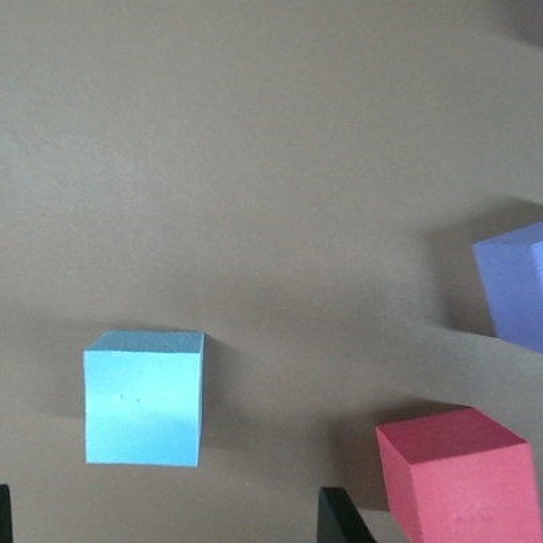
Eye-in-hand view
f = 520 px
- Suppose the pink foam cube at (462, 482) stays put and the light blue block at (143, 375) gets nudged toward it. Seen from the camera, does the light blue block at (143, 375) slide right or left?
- right
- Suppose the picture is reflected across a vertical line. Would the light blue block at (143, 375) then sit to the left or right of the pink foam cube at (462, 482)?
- right
